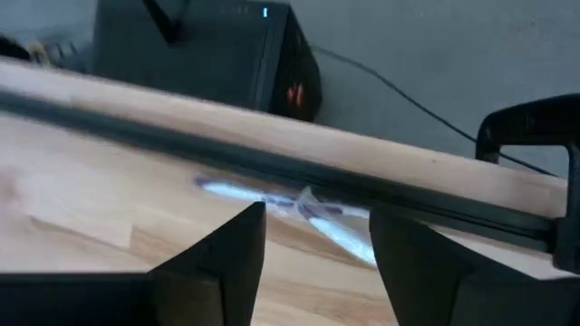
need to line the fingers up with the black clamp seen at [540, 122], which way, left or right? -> right
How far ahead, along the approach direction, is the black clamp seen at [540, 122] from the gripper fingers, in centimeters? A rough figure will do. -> 10
